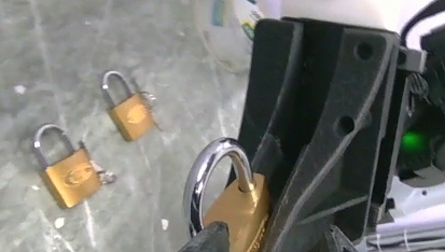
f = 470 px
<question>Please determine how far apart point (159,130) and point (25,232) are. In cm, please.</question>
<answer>16.8 cm</answer>
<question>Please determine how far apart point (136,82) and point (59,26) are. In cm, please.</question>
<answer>8.1 cm</answer>
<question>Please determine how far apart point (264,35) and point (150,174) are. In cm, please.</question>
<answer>24.0 cm</answer>
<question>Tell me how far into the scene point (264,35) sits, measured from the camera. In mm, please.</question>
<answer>218 mm</answer>
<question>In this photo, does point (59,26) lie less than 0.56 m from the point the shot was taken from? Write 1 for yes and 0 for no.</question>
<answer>1</answer>
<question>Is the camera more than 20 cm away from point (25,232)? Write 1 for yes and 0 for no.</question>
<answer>1</answer>
